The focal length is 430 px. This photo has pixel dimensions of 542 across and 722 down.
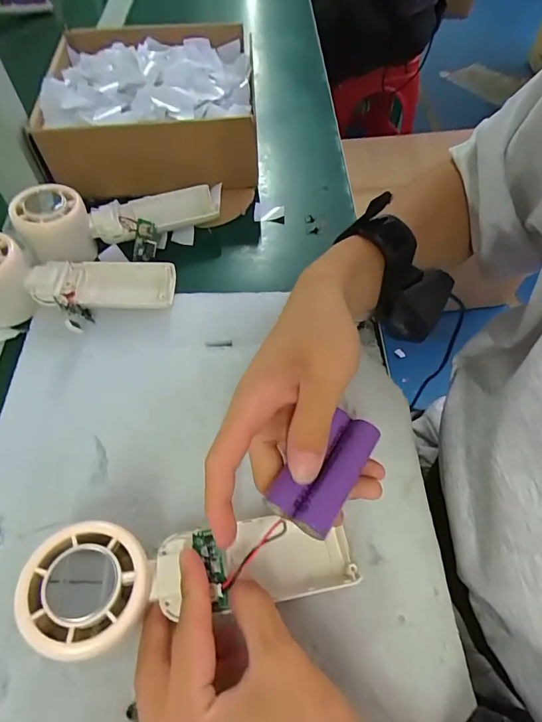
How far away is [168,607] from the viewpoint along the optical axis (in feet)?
0.702

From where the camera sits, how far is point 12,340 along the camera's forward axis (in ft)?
1.080

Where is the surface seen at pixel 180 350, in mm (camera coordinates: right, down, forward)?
(-68, -8, 323)

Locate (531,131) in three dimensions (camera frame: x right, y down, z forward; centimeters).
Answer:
(15.9, -14.0, 26.1)

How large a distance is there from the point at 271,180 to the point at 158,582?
0.379 m

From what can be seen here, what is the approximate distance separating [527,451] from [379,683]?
14.7 cm

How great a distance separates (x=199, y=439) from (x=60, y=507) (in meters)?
0.092

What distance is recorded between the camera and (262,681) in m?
0.172

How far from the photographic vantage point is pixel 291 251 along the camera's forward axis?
0.400m

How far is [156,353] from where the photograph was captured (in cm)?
32.0

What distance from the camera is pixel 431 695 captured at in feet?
0.701

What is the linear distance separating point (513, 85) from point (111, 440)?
96.36 inches

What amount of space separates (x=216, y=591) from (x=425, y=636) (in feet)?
0.373

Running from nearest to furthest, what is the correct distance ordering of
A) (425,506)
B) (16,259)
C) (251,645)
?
(251,645) < (425,506) < (16,259)

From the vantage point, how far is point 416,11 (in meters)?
1.107

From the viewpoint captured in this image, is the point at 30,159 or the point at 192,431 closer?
the point at 192,431

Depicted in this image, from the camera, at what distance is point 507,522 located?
242mm

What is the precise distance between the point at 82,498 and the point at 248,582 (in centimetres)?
12.1

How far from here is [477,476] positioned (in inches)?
11.31

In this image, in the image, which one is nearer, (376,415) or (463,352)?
(376,415)

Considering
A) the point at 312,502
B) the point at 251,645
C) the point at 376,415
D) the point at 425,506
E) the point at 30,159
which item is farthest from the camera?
the point at 30,159

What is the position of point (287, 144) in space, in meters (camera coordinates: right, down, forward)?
(0.019, -0.242, 0.477)

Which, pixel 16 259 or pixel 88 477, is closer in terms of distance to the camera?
pixel 88 477
